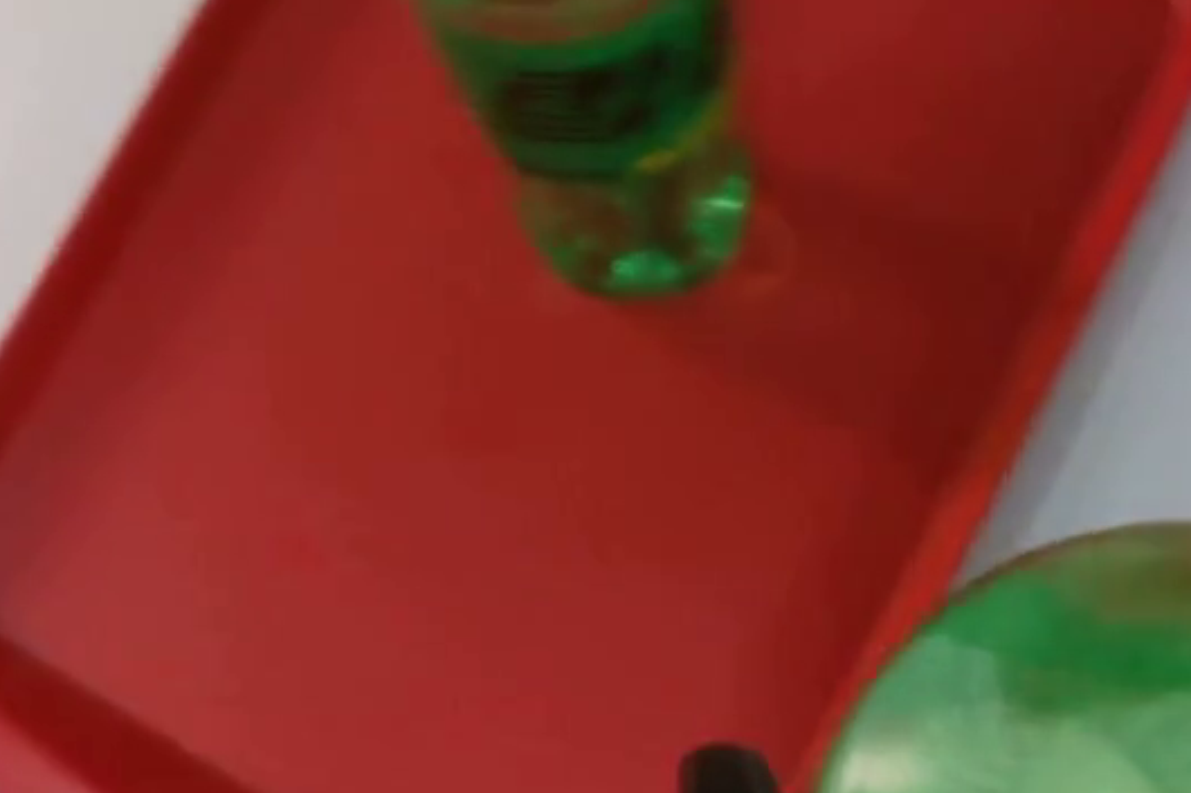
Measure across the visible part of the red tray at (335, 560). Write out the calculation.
Real size ≈ 25.9 cm
Opposite edges: (153, 98), (952, 574)
Size in pixels = √((952 - 153)² + (574 - 98)²) = 930 px
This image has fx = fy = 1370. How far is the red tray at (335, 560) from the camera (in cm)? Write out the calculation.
Distance from the camera = focal length · real size / size in pixels = 1370 · 25.9 / 930 = 38.2 cm
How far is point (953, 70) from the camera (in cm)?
37.9
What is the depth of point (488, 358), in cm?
38.3
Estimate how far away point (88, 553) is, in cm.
38.8
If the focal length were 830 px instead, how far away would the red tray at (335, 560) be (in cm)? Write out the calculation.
Distance from the camera = focal length · real size / size in pixels = 830 · 25.9 / 930 = 23.1 cm
